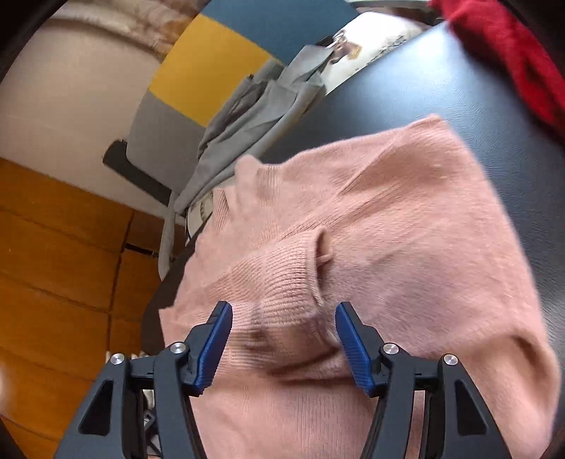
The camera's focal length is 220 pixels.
Query: Do you think the point at (x=444, y=226) or the ribbed sleeve cuff seen at (x=282, y=279) is closer to the camera?
Result: Pretty sure it's the point at (x=444, y=226).
Query: Do you think the point at (x=132, y=395) or the point at (x=272, y=239) is closer to the camera?
Result: Pretty sure it's the point at (x=132, y=395).
Query: Do you think the point at (x=402, y=165) or the point at (x=405, y=123) is closer to the camera?
Result: Pretty sure it's the point at (x=402, y=165).
